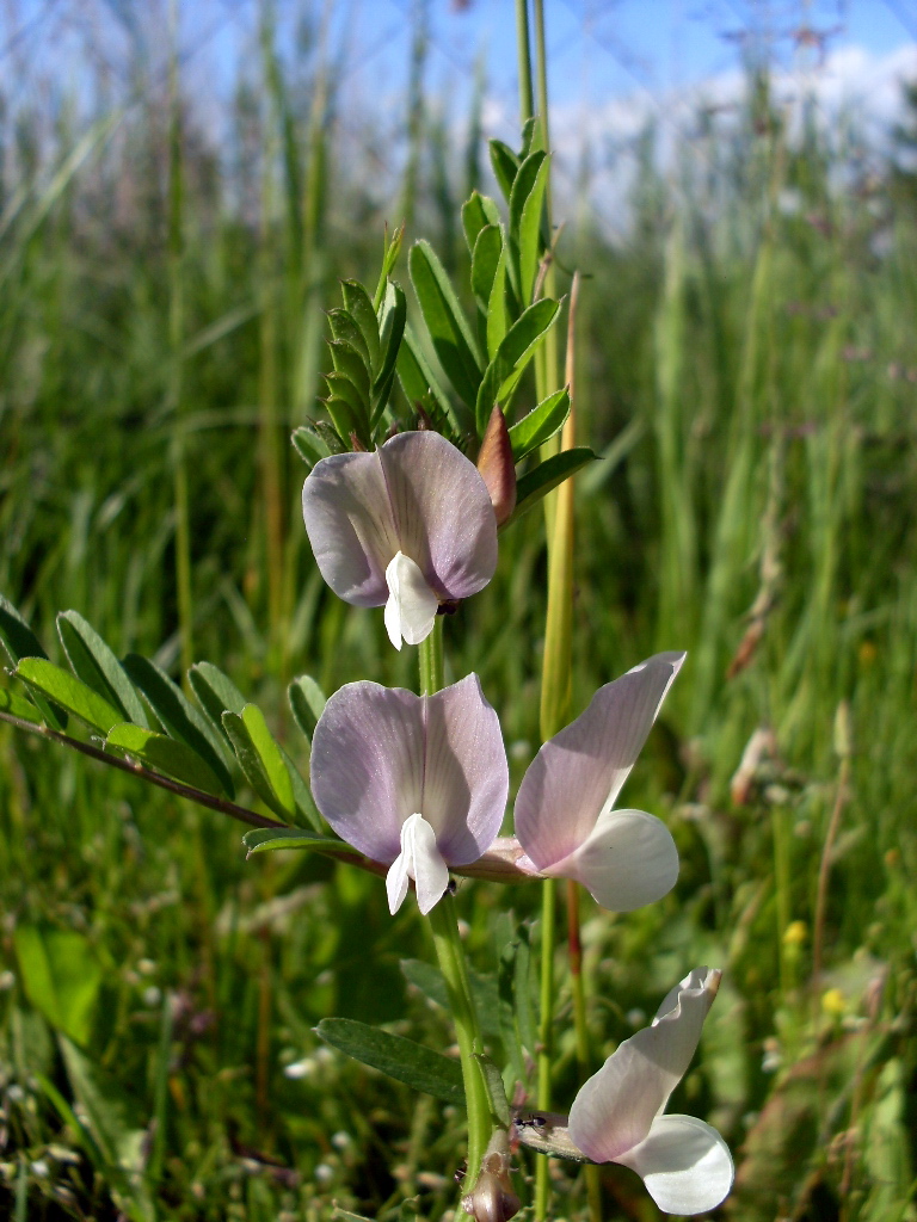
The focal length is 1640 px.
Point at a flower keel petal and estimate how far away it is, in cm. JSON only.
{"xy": [623, 861], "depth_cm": 16.7}
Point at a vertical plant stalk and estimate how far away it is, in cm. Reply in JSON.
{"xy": [459, 968], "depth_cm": 17.6}
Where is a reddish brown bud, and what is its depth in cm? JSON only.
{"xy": [498, 466], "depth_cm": 16.9}
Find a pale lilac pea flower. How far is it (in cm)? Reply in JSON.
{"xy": [591, 796], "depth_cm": 17.1}
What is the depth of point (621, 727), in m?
0.170
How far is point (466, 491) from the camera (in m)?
0.166
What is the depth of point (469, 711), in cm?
16.6
